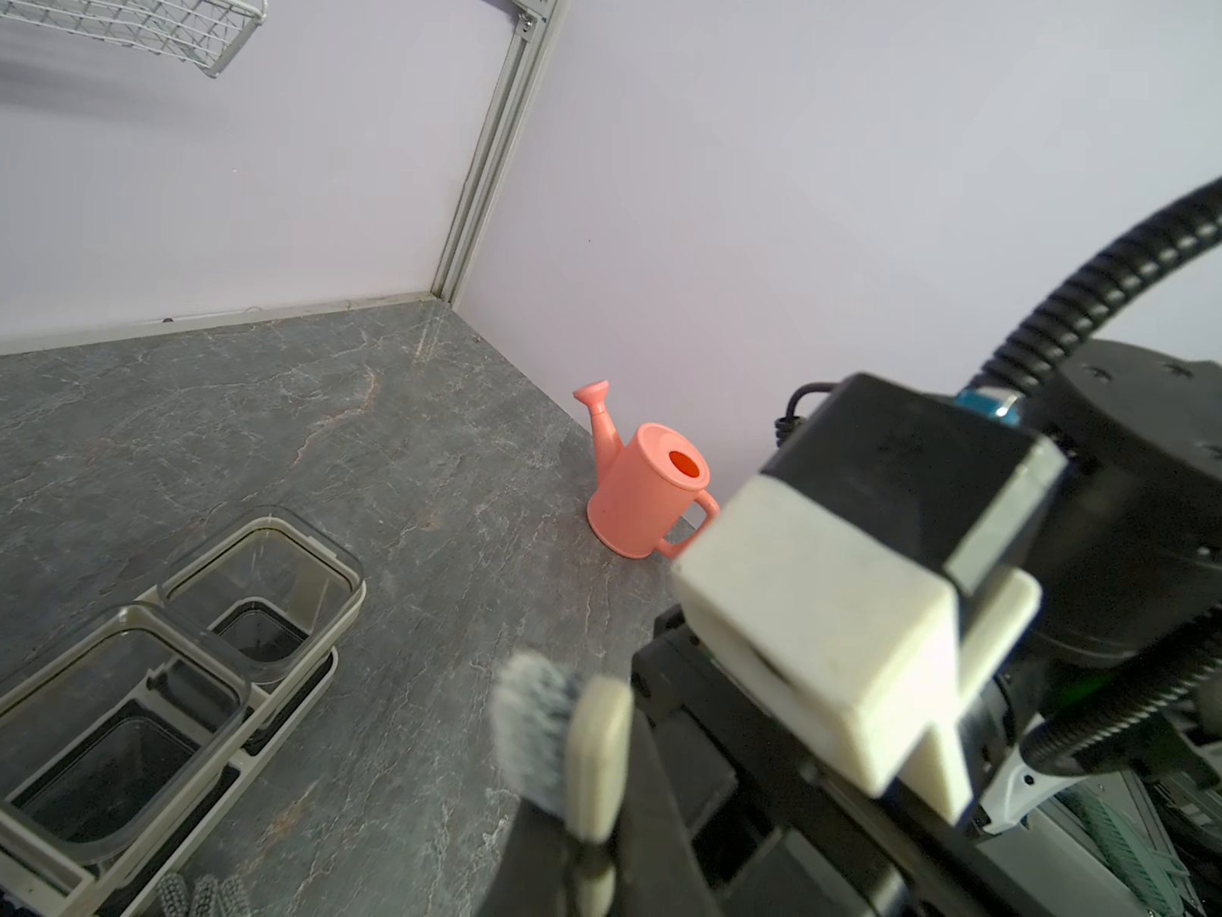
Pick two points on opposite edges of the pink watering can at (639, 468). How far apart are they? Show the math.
Physical span ≈ 11.9 cm
Edges: (597, 473), (704, 461)
Span in pixels = √((704 - 597)² + (473 - 461)²) = 108 px
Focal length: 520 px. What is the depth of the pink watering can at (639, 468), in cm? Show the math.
Distance = focal length × physical span / span in pixels = 520 × 11.9 / 108 = 57.3 cm
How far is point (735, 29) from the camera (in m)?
0.578
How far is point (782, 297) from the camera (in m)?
0.634
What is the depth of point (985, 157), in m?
0.517
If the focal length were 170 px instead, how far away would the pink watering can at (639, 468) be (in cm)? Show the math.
Distance = focal length × physical span / span in pixels = 170 × 11.9 / 108 = 18.7 cm
